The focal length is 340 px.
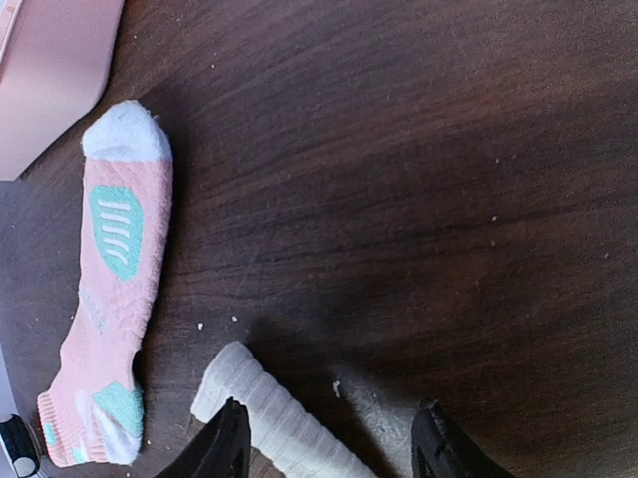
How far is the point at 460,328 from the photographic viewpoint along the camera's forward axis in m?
0.09

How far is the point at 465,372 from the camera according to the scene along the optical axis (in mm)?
91

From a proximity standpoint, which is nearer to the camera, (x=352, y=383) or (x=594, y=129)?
(x=594, y=129)

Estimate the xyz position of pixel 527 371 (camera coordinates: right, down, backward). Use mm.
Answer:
(61, 40, -82)

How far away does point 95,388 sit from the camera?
0.562ft

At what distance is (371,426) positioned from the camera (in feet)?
0.34

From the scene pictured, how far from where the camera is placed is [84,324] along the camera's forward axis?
18.1cm

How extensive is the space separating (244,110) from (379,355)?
106 mm

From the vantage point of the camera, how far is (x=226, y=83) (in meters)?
0.13

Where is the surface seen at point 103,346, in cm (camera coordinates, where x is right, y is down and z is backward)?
(-13.0, 6.4, -16.3)

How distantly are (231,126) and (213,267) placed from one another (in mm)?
59

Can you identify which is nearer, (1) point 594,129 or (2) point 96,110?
(1) point 594,129

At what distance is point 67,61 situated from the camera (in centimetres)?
14.9

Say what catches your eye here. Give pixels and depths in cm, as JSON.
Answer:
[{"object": "cream sock", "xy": [270, 412], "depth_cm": 10.3}]

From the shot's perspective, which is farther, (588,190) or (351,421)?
(351,421)

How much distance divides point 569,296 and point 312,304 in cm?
8.3

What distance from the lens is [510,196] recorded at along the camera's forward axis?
0.283 ft
